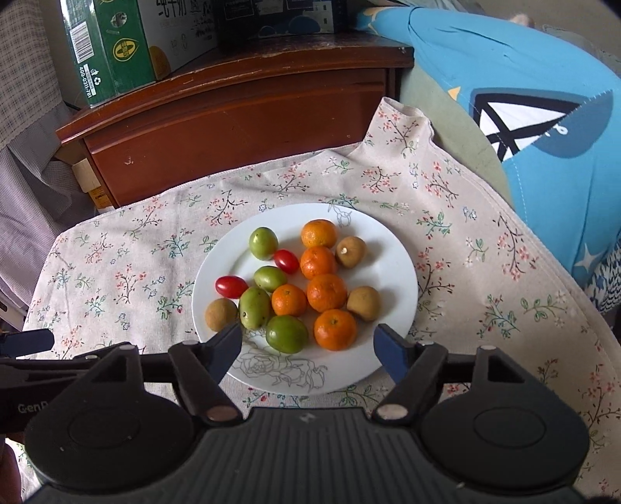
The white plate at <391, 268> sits 25.9 cm from the camera.
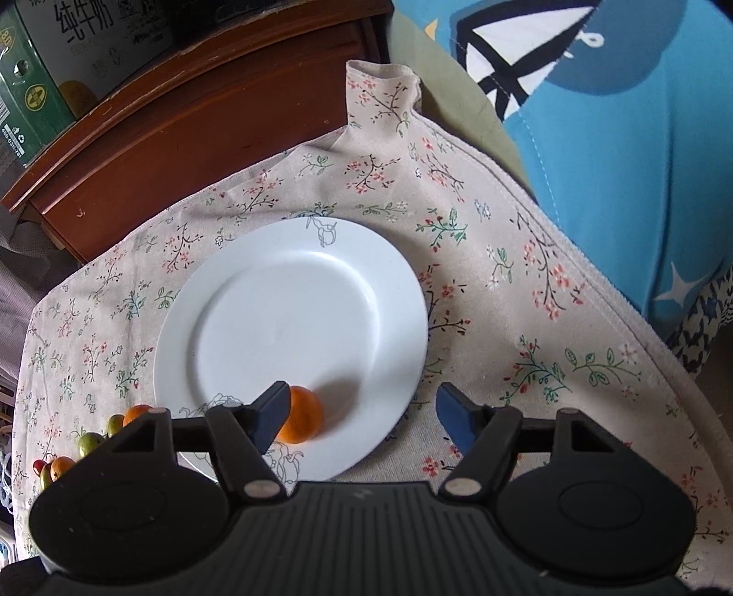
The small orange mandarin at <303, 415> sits 17.6 cm from the camera.
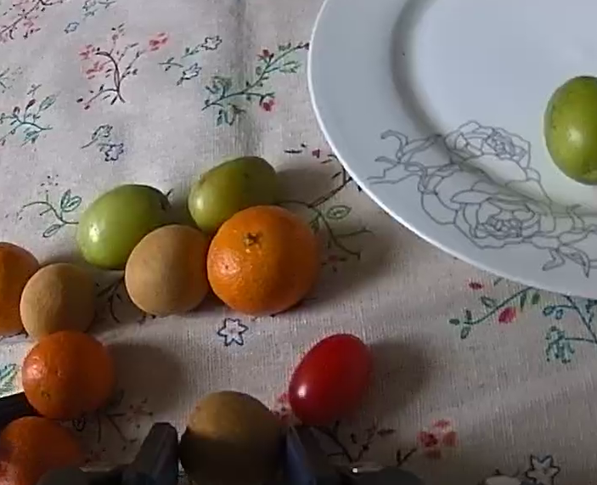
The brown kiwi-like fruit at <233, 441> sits 13.5 cm from the camera.
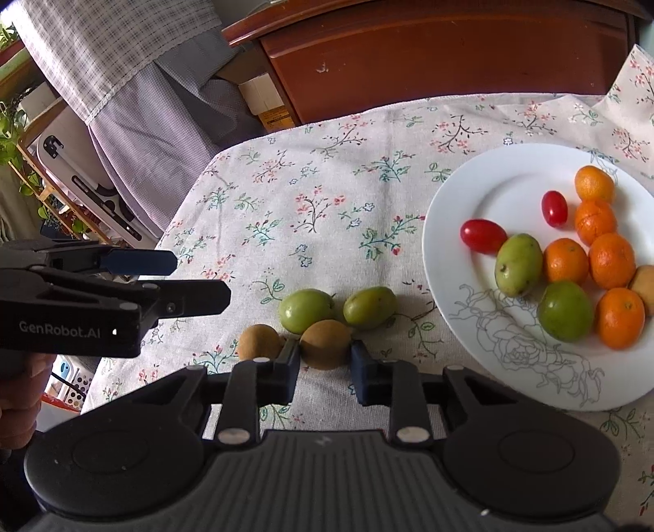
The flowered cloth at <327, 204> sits 25.5 cm from the camera.
